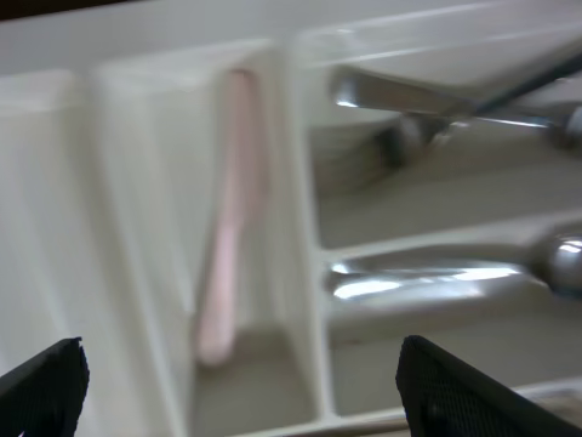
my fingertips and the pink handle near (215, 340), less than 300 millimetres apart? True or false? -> true
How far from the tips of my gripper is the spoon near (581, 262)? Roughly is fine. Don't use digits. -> two hundred forty-six millimetres
